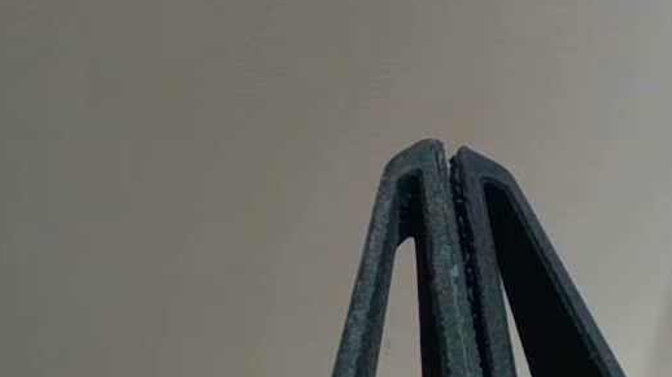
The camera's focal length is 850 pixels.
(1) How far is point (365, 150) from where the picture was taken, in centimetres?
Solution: The depth is 58.3cm.
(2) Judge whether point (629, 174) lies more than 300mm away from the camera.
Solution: Yes.
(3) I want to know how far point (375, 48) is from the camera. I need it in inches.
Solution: Approximately 21.0in.
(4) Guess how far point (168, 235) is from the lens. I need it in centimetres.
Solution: I'd estimate 63.5cm.
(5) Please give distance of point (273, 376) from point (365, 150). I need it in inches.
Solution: 10.1in
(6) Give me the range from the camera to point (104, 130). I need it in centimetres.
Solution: Roughly 57.5cm from the viewpoint.
